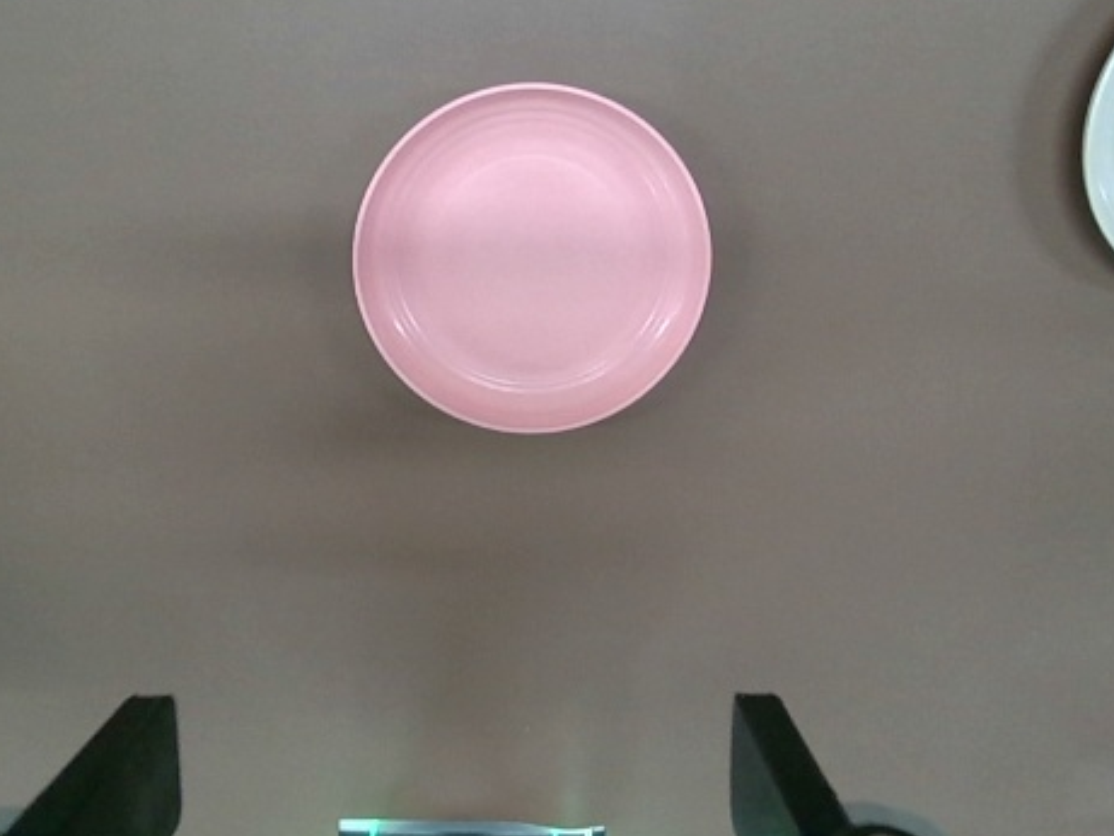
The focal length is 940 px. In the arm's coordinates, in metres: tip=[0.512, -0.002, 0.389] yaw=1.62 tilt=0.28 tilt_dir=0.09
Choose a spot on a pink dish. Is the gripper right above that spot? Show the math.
Pink dish: pixel (530, 254)
Where the gripper would land: (489, 222)
Offset right in the picture: about 0.022 m
Offset up in the picture: about -0.019 m
Picture right, in the arm's axes = (cos(yaw), sin(yaw)) = (cos(1.62), sin(1.62)) = (-0.049, 0.999)
Picture up, in the arm's axes = (-sin(yaw), cos(yaw)) = (-0.999, -0.049)
Move = offset right * picture right + offset up * picture up = 0.022 * (-0.049, 0.999) + (-0.019) * (-0.999, -0.049) = (0.018, 0.023) m
Target = tip + move = (0.512, -0.002) + (0.018, 0.023) = (0.530, 0.021) m
Length of the move = sqrt(0.018^2 + 0.023^2) = 0.029 m
Lined up (within 0.02 m)? 0.029 >= 0.02, so no
